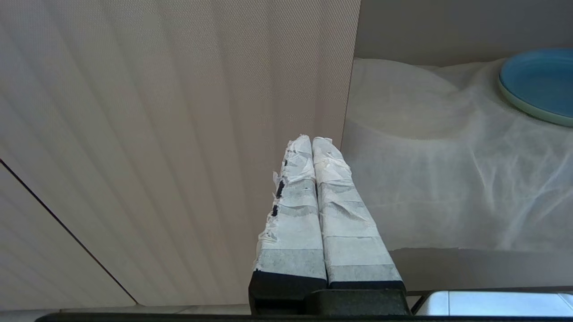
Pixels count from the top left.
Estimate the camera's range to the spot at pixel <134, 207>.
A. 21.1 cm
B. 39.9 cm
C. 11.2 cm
B

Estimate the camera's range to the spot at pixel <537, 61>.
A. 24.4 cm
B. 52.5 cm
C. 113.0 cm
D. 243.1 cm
B

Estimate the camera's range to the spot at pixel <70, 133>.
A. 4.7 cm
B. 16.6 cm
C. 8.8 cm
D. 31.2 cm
D

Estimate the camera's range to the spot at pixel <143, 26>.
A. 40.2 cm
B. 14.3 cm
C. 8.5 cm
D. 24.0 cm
D

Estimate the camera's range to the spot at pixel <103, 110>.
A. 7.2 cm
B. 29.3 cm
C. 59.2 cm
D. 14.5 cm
B

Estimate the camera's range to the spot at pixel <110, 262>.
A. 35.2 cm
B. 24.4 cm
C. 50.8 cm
C

